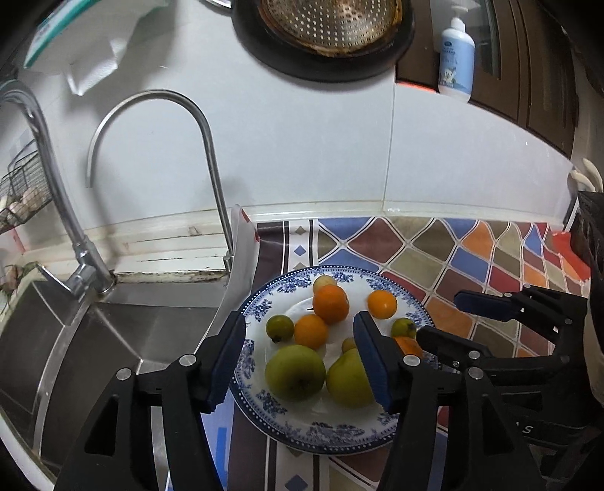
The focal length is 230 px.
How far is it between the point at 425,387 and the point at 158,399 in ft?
0.305

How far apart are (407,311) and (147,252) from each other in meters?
0.426

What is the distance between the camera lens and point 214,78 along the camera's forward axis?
0.721 feet

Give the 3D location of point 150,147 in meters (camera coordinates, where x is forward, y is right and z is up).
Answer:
(0.268, -0.224, 0.164)

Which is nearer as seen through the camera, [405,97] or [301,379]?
[301,379]

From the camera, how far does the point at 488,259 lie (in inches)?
12.58

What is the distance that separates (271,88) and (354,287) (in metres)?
0.274

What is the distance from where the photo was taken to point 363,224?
33.4 cm

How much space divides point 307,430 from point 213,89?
1.266ft

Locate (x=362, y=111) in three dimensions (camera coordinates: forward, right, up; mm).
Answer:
(260, 84, 194)

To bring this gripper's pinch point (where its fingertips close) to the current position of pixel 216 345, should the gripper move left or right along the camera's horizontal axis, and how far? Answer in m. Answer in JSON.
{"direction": "left", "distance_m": 0.035}

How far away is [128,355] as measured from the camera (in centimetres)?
23.0

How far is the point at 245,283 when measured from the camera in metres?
0.281

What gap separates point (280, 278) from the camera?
0.941ft

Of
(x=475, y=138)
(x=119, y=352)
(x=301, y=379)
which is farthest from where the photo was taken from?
(x=475, y=138)

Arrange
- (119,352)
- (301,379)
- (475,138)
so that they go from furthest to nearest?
(475,138)
(119,352)
(301,379)

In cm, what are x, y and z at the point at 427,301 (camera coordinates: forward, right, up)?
(26.0, 16.3, -5.8)

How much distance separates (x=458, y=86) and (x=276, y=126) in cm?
30.1

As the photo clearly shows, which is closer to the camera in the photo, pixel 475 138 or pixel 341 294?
pixel 341 294

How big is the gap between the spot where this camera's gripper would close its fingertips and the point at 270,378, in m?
0.071

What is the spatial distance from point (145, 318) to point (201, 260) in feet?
0.426

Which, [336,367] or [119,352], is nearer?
[336,367]

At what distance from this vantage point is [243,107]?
0.251 metres

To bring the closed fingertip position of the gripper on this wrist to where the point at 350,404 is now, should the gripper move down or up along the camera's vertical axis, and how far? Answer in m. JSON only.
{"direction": "down", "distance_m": 0.078}

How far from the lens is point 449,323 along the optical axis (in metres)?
0.231

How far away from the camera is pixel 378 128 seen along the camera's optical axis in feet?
0.901

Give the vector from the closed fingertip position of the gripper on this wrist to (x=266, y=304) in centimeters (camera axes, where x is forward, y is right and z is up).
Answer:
(12.9, -3.8, -2.0)
